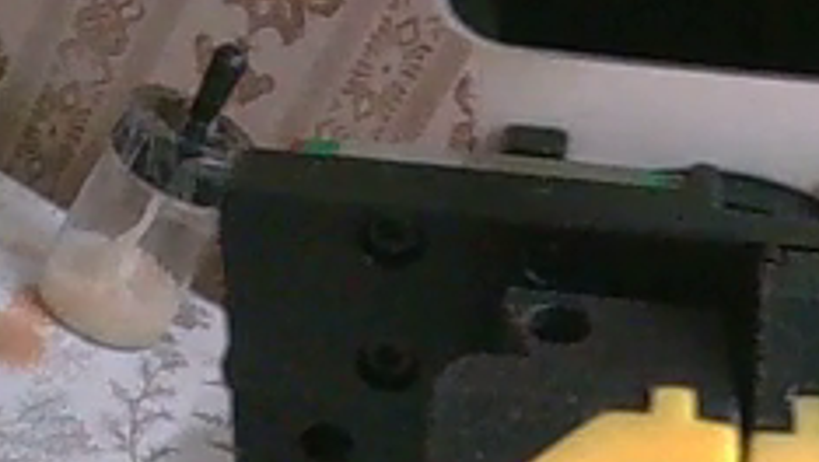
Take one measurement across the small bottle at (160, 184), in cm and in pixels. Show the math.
Actual size: about 15.3 cm
Opposite edges: (85, 337), (230, 46)
Size in the image = sqrt((230 - 85)^2 + (337 - 46)^2) = 325 px
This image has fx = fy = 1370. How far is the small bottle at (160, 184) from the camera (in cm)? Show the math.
Distance from the camera = focal length * actual size / size in the image = 1370 * 15.3 / 325 = 64.5 cm
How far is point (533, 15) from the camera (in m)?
0.11
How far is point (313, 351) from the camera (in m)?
0.14
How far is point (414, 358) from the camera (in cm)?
14.3
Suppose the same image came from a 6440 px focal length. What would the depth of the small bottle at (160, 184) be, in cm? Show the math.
Distance from the camera = focal length * actual size / size in the image = 6440 * 15.3 / 325 = 303.2 cm
